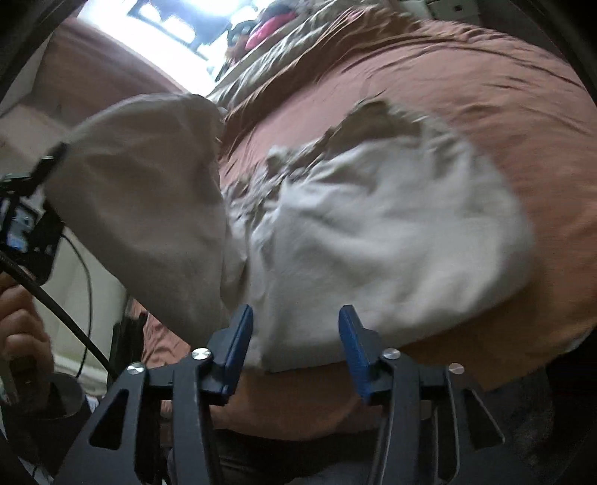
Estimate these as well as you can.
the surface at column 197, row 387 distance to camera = 0.06 m
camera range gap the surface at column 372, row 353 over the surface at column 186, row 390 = 0.02 m
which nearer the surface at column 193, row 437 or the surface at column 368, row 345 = the surface at column 193, row 437
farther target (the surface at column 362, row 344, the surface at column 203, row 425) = the surface at column 362, row 344
